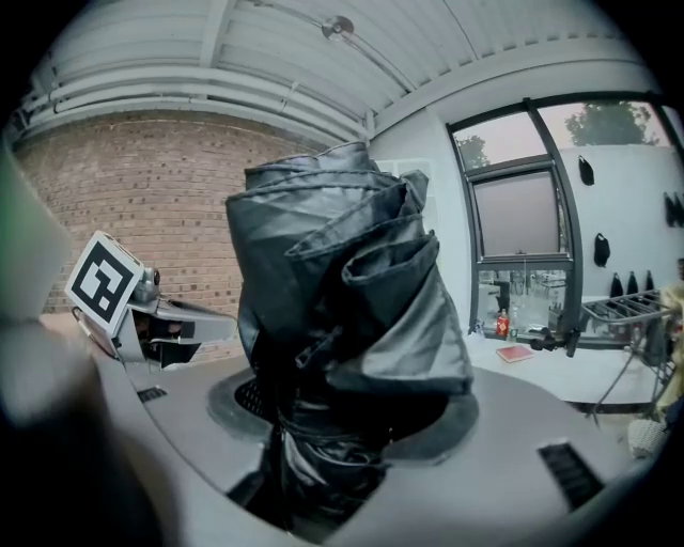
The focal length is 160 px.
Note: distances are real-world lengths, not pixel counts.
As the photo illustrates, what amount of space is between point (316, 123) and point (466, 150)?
148.6cm

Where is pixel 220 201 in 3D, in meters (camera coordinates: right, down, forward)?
(-0.962, -0.551, 1.019)

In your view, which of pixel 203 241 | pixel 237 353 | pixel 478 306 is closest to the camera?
pixel 203 241

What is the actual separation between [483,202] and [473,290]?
2.671 ft

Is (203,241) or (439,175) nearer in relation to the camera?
(203,241)

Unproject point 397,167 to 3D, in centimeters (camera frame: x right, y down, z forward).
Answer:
(40.7, -81.0, 108.5)

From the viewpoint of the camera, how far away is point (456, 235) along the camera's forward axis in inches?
42.26

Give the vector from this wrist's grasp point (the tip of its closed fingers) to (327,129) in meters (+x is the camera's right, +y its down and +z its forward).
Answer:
(-0.162, -1.502, 1.218)

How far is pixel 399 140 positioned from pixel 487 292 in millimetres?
1752

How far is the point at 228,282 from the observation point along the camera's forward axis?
3.531 feet

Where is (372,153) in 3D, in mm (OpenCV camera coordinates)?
(330, -1391, 1627)

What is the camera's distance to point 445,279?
101.8cm

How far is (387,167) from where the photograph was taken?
1115 millimetres

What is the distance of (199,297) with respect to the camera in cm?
94.2

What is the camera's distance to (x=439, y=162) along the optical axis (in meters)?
1.110

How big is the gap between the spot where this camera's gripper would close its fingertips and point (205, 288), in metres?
1.335

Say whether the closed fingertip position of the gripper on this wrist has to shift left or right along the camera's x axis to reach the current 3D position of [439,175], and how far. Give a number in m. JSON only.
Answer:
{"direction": "right", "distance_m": 0.810}

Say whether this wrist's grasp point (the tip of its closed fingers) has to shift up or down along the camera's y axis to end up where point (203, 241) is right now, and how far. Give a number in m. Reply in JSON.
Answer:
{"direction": "up", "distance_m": 0.275}

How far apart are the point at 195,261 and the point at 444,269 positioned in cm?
177.0

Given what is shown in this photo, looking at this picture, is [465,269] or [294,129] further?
[294,129]

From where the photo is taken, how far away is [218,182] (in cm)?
99.1

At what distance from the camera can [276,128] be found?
124.2 cm

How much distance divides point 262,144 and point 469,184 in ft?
6.433

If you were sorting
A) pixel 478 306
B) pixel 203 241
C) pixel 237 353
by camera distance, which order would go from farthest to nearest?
pixel 478 306, pixel 237 353, pixel 203 241

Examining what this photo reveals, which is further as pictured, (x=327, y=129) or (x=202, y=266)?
(x=327, y=129)

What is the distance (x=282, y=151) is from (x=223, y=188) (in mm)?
686

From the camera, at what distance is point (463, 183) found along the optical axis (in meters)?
1.141
